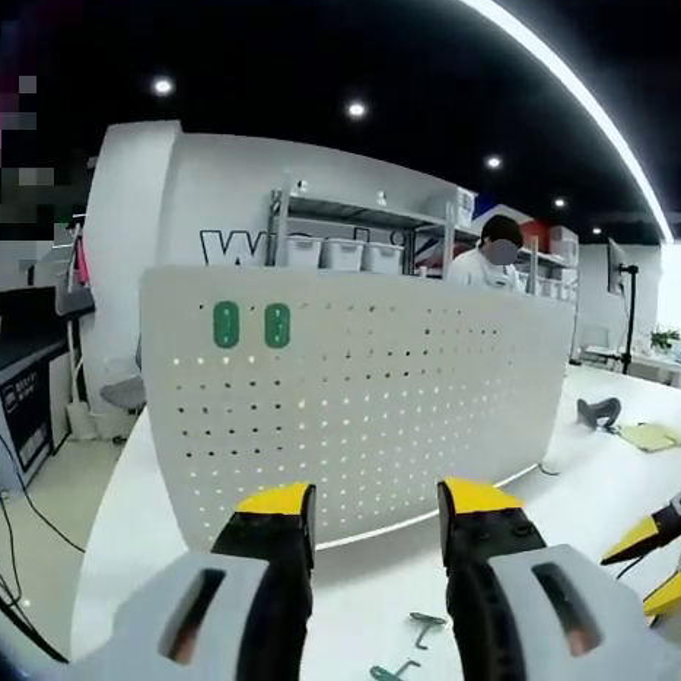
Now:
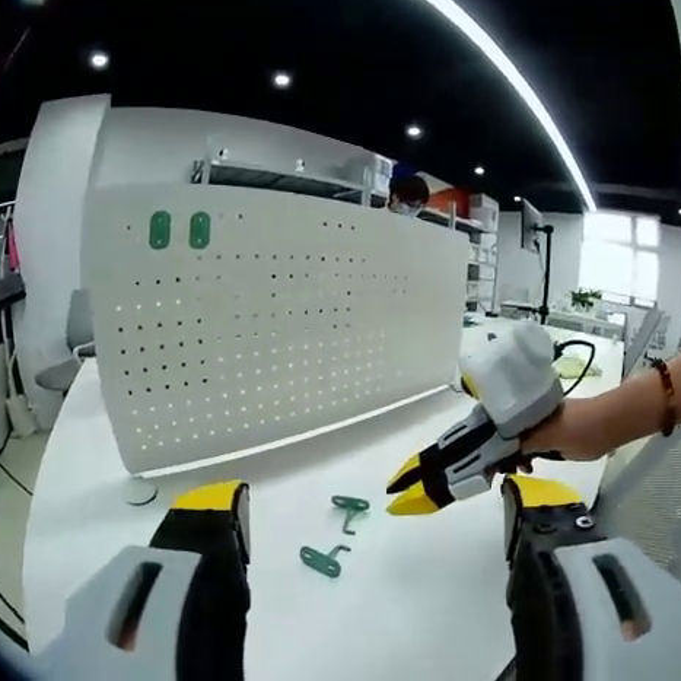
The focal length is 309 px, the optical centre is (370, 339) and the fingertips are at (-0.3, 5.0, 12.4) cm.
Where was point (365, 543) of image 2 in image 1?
[436, 658]
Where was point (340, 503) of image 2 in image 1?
[417, 618]
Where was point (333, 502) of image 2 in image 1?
[410, 616]
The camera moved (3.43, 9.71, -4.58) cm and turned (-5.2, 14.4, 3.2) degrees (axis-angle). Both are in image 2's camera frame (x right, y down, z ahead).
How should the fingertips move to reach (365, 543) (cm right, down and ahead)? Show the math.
Same point in image 1: (436, 658)
Lens distortion: too large to triangulate
Estimated depth ≈ 27.4 cm
Right of the camera ≈ -0.6 cm
Down from the camera ≈ 21.4 cm
From the fingertips = (right, down, depth) − fingertips = (-0.6, 21.4, 27.4) − (-0.3, 5.0, 12.4) = (-0.3, 16.4, 15.0) cm
Would closing now pinch that exact spot? no
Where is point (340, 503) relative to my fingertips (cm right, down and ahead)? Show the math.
Same point in image 1: (417, 618)
Lens distortion: too large to triangulate
Estimated depth ≈ 32.3 cm
Right of the camera ≈ -3.6 cm
Down from the camera ≈ 19.2 cm
From the fingertips = (right, down, depth) − fingertips = (-3.6, 19.2, 32.3) − (-0.3, 5.0, 12.4) = (-3.3, 14.2, 19.9) cm
Would closing now pinch that exact spot? no
